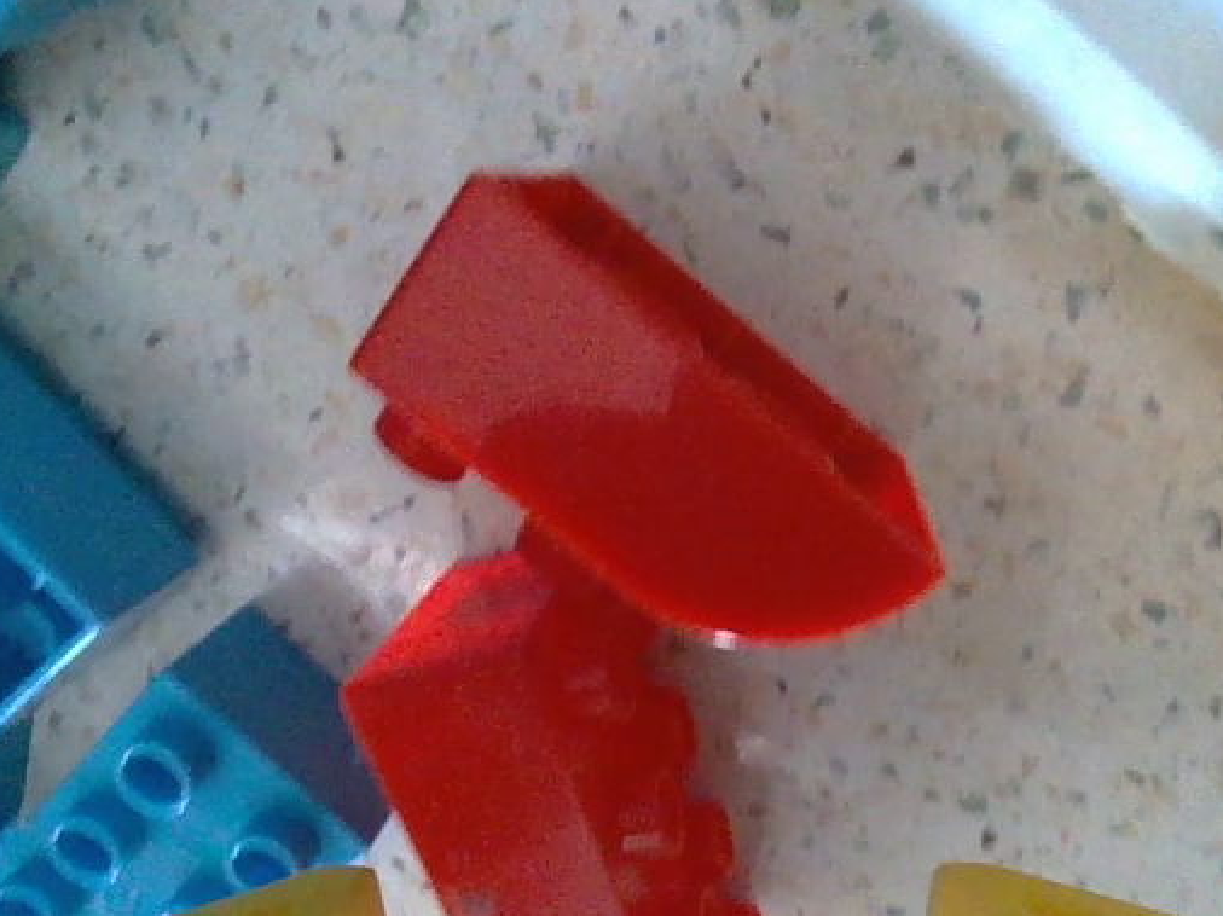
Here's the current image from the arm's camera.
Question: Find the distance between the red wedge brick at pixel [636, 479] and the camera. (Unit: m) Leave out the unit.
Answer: 0.075

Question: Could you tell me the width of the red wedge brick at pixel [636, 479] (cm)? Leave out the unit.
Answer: 4.7

